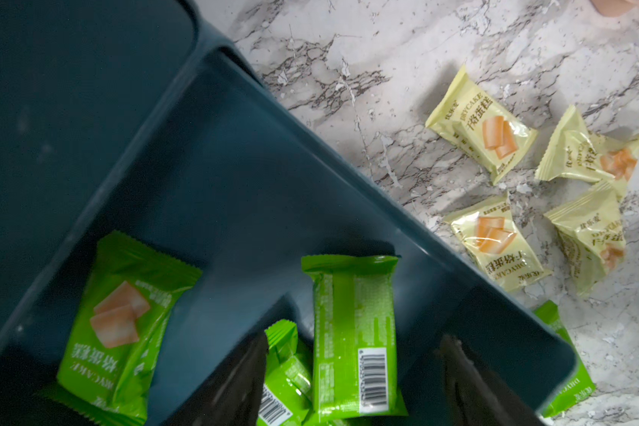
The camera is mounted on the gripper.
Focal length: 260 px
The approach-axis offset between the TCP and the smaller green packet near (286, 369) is 3 cm.
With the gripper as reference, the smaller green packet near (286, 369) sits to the left.
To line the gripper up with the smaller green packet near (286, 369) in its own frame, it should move 4 cm left and 6 cm down.
